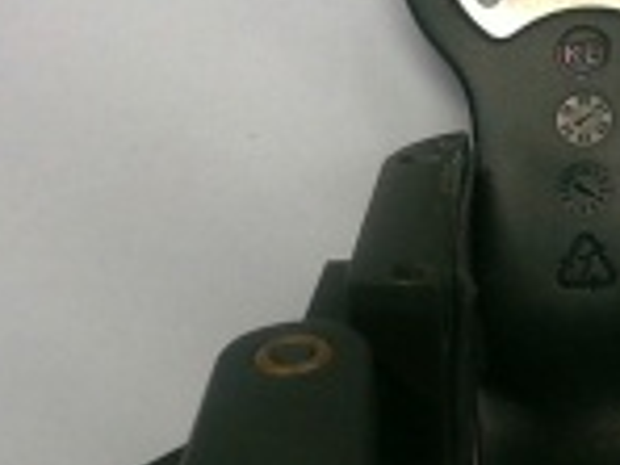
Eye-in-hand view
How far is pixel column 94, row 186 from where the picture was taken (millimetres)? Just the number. 129
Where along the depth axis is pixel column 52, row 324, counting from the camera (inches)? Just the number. 5.1
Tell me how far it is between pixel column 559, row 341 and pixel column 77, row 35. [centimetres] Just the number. 7.9
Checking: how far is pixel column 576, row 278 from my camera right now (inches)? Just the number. 3.5
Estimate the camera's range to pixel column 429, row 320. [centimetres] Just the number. 7.3
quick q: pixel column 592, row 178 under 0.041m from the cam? No
